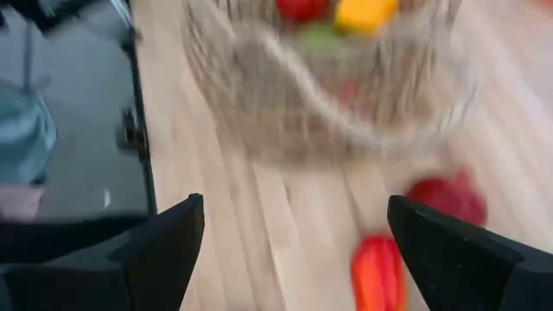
fingertips to the red apple located at (304,12) under 30 inches? Yes.
What's the horizontal offset of the red pepper located at (378,282) from the tool tip in this view? Roughly is fine. Spell it out. Four inches right.
Compute the up-down displacement of the red pepper located at (378,282) from the gripper's pointing axis in the end effector's frame. Roughly is fine. Spell it out. Seven inches down.
Quick check: fingertips to the red pepper located at (378,282), along the approach axis, how far? Roughly is fine. Spell it out. Six inches.
